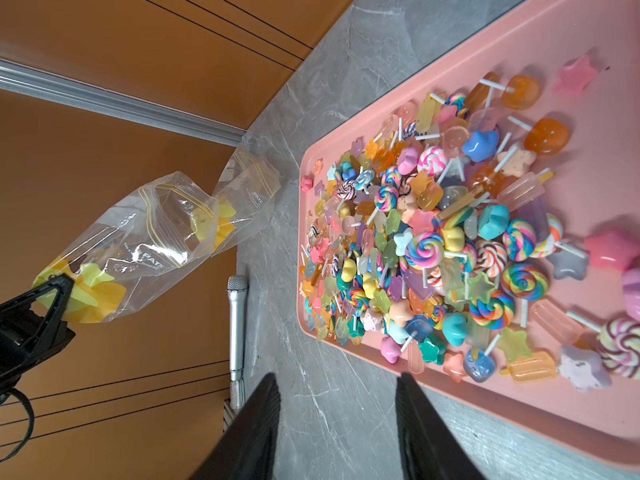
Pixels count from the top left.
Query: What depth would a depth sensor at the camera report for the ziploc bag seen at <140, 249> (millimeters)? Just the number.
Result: 344
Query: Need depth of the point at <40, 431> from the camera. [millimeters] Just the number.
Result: 601
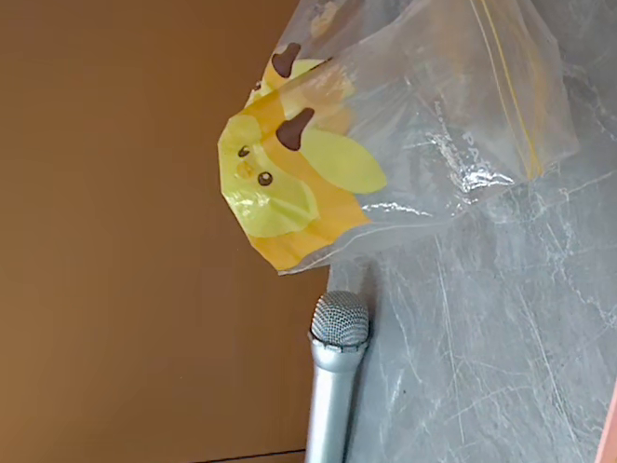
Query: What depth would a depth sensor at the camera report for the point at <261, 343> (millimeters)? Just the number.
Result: 687
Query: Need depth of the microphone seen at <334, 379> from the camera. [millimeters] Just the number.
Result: 527
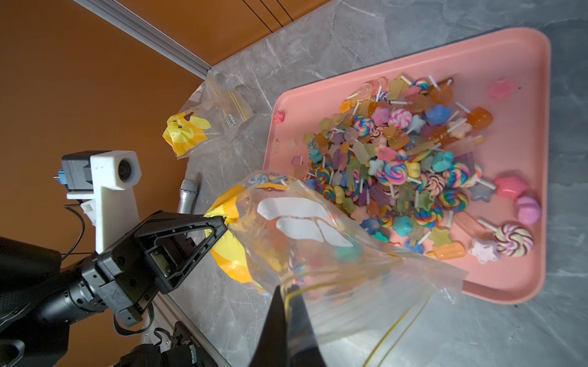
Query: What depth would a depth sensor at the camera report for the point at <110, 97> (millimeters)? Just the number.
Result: 590
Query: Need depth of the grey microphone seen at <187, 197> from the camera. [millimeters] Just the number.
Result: 594
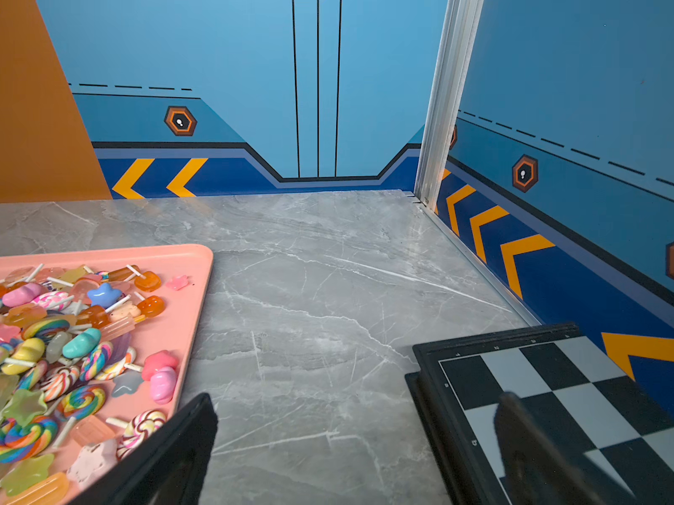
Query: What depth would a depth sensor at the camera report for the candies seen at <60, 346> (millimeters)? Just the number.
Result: 231
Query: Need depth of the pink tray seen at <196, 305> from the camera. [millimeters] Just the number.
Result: 303
